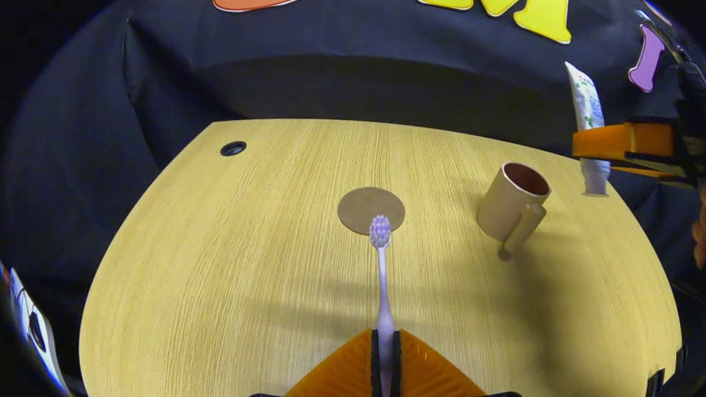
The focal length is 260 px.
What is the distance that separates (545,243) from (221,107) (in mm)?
780

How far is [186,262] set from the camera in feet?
0.889

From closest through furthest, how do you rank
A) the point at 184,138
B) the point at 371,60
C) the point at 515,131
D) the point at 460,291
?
the point at 460,291 → the point at 371,60 → the point at 515,131 → the point at 184,138

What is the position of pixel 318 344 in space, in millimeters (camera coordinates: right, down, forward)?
(-38, 153, 206)

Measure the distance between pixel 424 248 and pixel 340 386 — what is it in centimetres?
24.2

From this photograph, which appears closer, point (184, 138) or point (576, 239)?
point (576, 239)

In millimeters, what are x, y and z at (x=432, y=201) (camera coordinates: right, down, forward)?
(116, 3, 368)

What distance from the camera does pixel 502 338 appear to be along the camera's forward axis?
20.2 centimetres

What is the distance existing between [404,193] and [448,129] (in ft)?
1.032

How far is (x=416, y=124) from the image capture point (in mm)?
583

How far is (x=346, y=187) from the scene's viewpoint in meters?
0.386

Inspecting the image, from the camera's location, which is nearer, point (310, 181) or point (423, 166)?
point (310, 181)

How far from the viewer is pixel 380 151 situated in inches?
18.57

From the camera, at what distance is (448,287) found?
0.257 meters

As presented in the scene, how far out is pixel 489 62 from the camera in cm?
44.4

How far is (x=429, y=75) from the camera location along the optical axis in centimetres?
49.4

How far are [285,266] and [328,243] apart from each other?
6.0 centimetres

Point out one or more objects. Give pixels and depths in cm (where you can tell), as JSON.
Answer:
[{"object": "toothbrush", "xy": [382, 289]}, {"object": "table", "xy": [212, 322], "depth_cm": 21.5}, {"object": "cup", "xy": [511, 201], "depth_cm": 27.4}]
